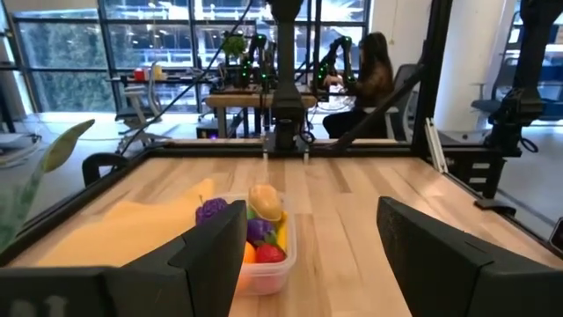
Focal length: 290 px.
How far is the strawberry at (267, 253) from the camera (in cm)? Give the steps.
Actual size ≈ 3.2 cm
Edge pixels: (256, 253), (284, 253)
Size in pixels = 284 − 256 = 28 px
Distance = focal length × actual size ÷ size in pixels = 290 × 3.2 ÷ 28 = 33.1 cm
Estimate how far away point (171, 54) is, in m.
4.338
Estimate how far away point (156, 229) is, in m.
0.379
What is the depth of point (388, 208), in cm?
9.7
